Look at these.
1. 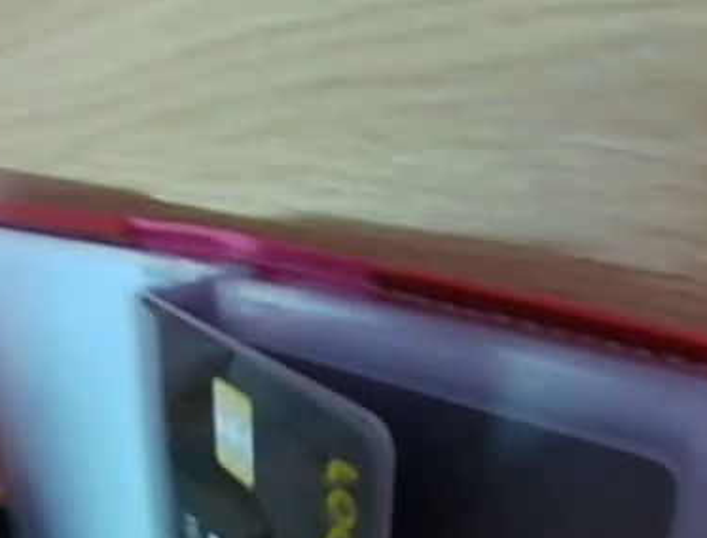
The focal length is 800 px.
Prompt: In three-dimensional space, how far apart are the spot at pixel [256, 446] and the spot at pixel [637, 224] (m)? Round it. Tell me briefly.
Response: approx 0.05 m

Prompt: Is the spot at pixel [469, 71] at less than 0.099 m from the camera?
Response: Yes

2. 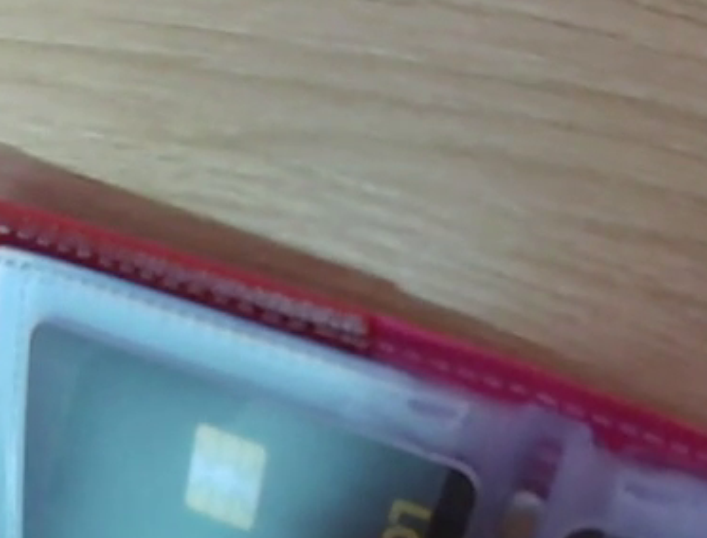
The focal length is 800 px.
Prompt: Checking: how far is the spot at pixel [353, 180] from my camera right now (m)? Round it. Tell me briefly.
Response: About 0.08 m.

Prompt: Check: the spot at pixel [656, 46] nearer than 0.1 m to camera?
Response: Yes

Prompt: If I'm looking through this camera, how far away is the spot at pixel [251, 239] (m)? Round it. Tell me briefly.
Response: The camera is 0.09 m from the spot at pixel [251, 239].

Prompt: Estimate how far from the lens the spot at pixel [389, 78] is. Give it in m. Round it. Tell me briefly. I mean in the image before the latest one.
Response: I'd say 0.09 m.

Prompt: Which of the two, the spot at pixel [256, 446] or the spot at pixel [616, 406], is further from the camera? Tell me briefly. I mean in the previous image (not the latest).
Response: The spot at pixel [256, 446] is more distant.

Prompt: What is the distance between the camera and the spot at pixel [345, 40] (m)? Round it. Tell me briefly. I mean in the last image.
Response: I'd say 0.08 m.

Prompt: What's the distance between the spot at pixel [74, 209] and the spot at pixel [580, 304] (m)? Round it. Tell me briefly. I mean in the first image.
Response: They're about 0.09 m apart.

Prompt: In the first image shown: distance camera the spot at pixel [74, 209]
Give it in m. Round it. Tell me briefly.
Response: Its depth is about 0.13 m.

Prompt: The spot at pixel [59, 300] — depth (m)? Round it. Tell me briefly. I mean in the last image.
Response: I'd say 0.09 m.

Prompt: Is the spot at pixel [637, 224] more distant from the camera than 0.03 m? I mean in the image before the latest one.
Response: Yes

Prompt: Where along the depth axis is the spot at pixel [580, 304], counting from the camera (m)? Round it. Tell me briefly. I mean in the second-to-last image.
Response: Roughly 0.08 m from the viewpoint.

